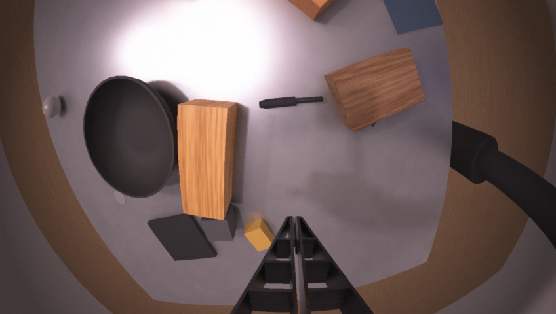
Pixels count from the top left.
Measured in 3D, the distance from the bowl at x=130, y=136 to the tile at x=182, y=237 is 17.1 centimetres.
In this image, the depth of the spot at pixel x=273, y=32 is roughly 19.2 centimetres.
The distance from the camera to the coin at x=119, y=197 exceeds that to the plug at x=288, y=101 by 5.7 centimetres.
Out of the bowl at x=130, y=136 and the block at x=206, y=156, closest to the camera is the block.
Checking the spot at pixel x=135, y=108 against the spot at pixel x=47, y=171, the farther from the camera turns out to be the spot at pixel x=47, y=171.
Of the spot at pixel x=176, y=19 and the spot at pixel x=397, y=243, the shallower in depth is the spot at pixel x=176, y=19.
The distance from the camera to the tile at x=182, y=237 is 28.4 centimetres.
